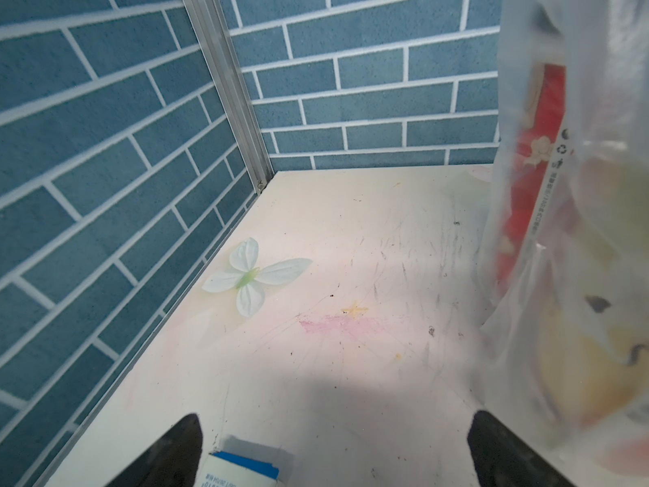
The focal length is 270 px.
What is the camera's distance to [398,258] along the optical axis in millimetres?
267

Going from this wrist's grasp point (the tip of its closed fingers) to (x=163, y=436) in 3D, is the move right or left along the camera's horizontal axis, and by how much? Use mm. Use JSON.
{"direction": "left", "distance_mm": 53}

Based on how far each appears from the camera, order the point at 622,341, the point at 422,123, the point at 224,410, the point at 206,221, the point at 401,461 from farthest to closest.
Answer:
the point at 206,221 > the point at 422,123 > the point at 224,410 > the point at 401,461 > the point at 622,341

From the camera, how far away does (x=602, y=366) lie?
9.4cm

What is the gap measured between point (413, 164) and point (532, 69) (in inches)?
10.98

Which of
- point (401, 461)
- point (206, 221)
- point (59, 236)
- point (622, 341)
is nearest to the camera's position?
point (622, 341)

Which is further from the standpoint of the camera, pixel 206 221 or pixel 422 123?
pixel 206 221

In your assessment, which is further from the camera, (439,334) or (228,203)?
(228,203)

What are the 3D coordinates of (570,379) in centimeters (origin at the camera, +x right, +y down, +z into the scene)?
(10.8, 5.5, 11.1)

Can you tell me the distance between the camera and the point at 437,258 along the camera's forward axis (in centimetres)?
25.7

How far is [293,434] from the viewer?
0.17 metres

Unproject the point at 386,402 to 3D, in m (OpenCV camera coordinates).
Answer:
(0.042, 0.100, 0.175)

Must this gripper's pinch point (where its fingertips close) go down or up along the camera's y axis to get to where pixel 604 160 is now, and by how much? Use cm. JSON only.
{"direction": "up", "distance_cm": 7.8}

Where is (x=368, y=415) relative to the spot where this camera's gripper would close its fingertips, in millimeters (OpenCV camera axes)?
(25, 49, 80)

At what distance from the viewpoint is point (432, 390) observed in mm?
174

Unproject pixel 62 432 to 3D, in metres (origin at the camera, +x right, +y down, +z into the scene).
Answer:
(-0.242, 0.163, 0.251)

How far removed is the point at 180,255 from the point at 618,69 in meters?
0.40

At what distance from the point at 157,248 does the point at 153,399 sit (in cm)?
18.2

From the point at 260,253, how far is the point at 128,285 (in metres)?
0.15

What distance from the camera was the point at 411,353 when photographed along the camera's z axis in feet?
0.64

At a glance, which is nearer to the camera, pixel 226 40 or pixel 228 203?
pixel 226 40

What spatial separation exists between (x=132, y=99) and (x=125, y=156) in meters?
0.06

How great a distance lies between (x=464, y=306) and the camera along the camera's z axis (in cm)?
21.5

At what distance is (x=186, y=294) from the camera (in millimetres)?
294

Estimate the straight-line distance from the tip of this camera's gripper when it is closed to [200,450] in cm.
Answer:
4.6

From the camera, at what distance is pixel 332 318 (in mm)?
232

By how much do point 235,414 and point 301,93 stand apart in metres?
0.36
